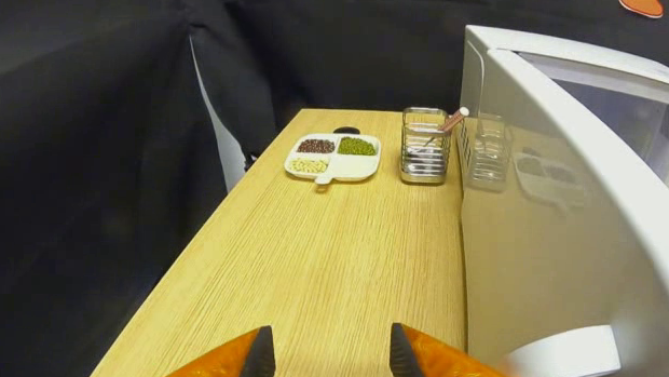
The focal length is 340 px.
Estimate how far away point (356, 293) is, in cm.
35.0
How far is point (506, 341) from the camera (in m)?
0.181
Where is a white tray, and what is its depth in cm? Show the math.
Location: (351, 166)
Edge pixels: (286, 159), (379, 159)
Span in pixels = 379 - 286 = 93 px
Real span ≈ 16.0 cm
Depth = focal length × real span / span in pixels = 340 × 16.0 / 93 = 58.5 cm
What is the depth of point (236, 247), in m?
0.421
